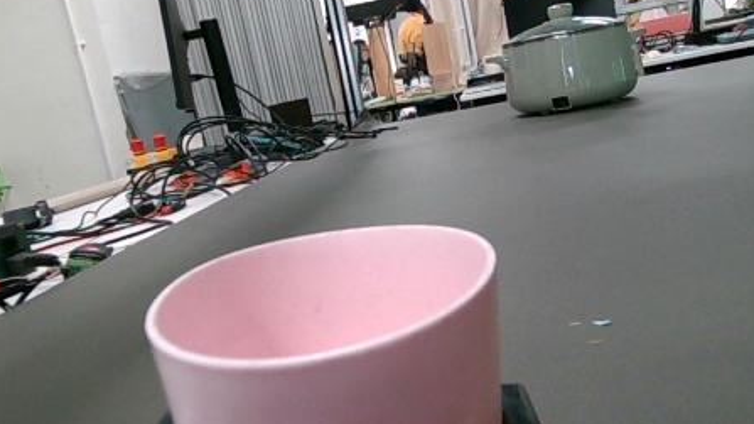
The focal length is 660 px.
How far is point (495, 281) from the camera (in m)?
0.123
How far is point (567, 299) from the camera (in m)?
0.313
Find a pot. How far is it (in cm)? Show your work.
Pixel: (574, 63)
Edges: (503, 68), (631, 44)
Size in pixels = √((631 - 503)² + (68 - 44)²) = 130 px
Physical size ≈ 23.4 cm
Distance from the camera = focal length · physical size / size in pixels = 660 · 23.4 / 130 = 118.8 cm
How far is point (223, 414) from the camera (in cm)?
10.6
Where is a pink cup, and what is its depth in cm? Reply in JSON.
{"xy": [326, 364], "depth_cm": 10.0}
